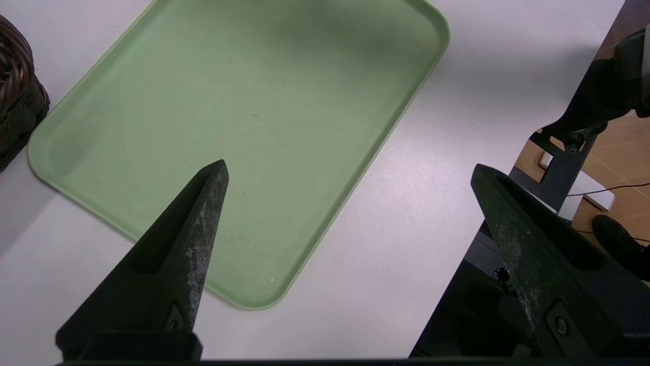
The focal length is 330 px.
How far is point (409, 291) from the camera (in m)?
0.338
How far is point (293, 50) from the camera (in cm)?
34.9
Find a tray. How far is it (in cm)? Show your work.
Pixel: (269, 85)
Edge pixels: (132, 24), (361, 174)
Size in pixels = √((361 - 132)² + (174 - 24)²) = 274 px
True size ≈ 27.4 cm
Depth = focal length × true size / size in pixels = 330 × 27.4 / 274 = 33.0 cm
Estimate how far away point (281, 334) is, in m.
0.313
